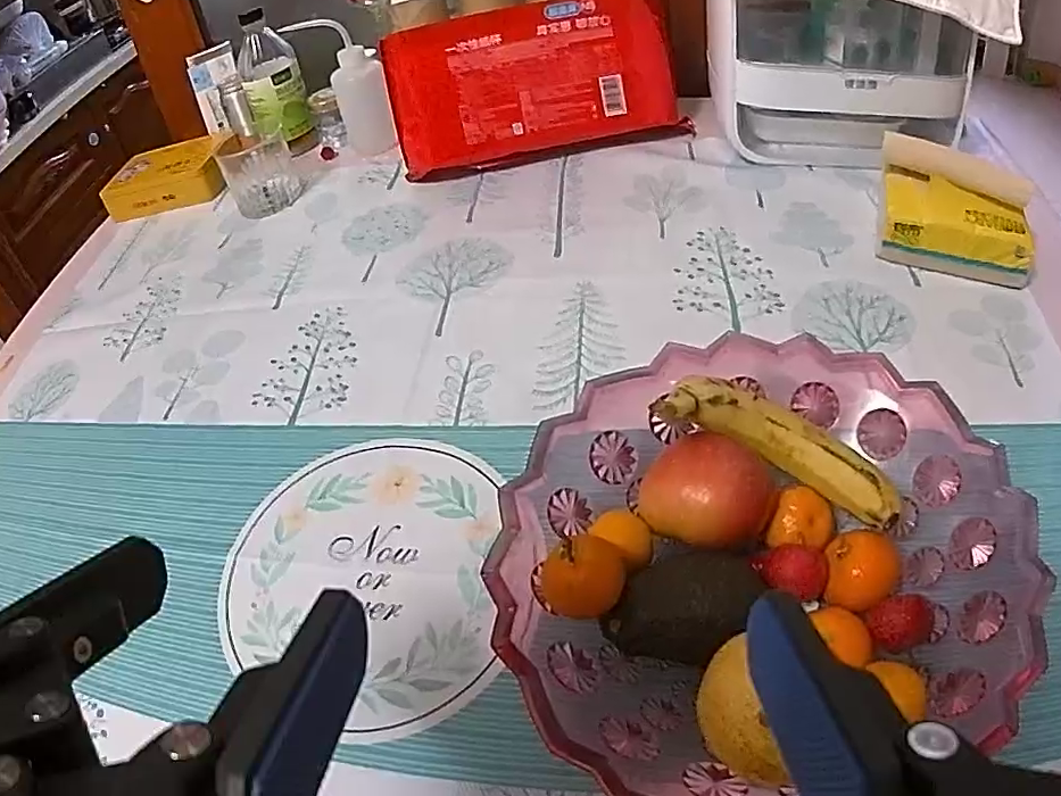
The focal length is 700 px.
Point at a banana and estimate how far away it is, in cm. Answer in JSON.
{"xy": [721, 407], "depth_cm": 34.6}
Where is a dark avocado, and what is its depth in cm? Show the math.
Location: (689, 602)
Edge pixels: (630, 654), (740, 556)
Span in the image = √((740 − 630)² + (654 − 556)²) = 147 px
Actual span ≈ 7.0 cm
Distance = focal length × actual span / span in the image = 700 × 7.0 / 147 = 33.3 cm
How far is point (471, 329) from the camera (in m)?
0.525
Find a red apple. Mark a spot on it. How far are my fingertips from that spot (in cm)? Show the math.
Where the fingertips would meet: at (562, 608), depth ≈ 12.9 cm
Red apple: at (709, 489), depth ≈ 32.8 cm
Forward = object depth − fingertip depth = 32.8 − 12.9 = 19.9 cm
Right of the fingertips ≈ 7.2 cm
Down from the fingertips ≈ -0.2 cm
Total distance = √(forward² + right² + down²) = √(19.9² + 7.2² + (-0.2)²) = 21.2 cm
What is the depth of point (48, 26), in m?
1.452
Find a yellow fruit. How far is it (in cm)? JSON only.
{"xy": [734, 726], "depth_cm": 24.5}
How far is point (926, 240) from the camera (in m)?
0.491
